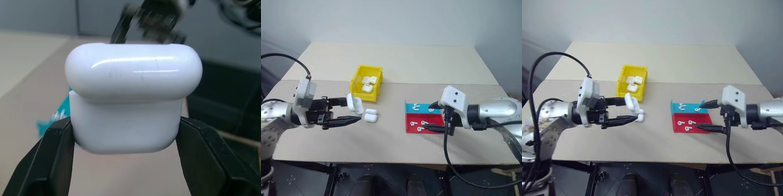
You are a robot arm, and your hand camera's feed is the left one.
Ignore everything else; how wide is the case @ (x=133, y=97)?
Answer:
1.8 in
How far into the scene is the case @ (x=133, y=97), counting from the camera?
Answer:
2.9 in
